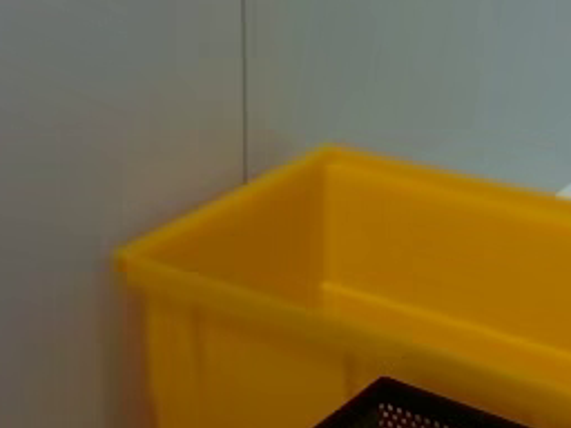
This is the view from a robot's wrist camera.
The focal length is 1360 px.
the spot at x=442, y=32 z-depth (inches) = 27
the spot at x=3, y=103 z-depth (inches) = 17
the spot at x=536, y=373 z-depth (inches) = 21
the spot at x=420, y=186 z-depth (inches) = 22
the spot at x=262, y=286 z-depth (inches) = 21
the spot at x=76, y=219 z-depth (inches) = 18
